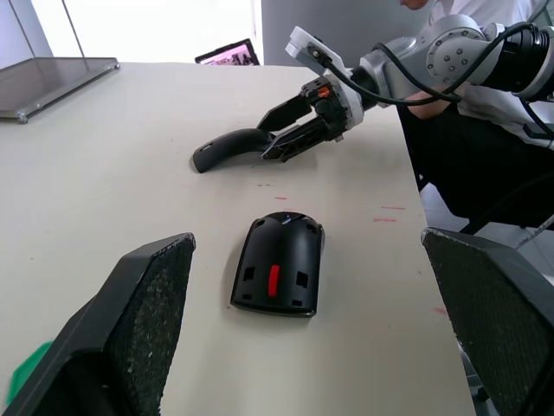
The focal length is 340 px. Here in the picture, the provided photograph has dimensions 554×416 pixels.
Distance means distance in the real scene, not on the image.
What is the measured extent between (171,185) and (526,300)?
340mm

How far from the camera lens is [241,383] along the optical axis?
19.4 cm

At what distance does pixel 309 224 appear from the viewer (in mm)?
261

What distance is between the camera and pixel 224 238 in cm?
29.2

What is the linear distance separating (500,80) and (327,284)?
27.6 centimetres

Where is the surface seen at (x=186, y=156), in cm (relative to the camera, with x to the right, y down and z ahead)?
(-10.9, -6.2, 40.9)

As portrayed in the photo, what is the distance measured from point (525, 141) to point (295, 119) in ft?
2.373

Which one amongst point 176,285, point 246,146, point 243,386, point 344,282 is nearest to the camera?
point 176,285

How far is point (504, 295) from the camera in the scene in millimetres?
67

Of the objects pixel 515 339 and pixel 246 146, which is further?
pixel 246 146

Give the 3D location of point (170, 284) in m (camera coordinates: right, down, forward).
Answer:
(-0.026, 0.018, 0.082)

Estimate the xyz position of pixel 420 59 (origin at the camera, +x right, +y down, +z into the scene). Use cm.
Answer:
(14.0, -14.5, 32.9)

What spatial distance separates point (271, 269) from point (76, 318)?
0.556ft

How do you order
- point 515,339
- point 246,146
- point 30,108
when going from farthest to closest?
point 30,108 → point 246,146 → point 515,339

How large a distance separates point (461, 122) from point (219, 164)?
72.8cm

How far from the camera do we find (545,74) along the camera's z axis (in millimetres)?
325

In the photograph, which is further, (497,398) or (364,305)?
(364,305)

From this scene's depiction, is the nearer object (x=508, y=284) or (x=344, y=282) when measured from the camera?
(x=508, y=284)

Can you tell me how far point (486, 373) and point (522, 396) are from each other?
0.011m

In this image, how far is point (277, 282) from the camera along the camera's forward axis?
8.74 inches

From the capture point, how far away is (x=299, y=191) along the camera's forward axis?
1.137 ft

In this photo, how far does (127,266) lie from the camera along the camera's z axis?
0.240 feet

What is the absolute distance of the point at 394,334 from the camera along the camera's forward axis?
0.216 metres
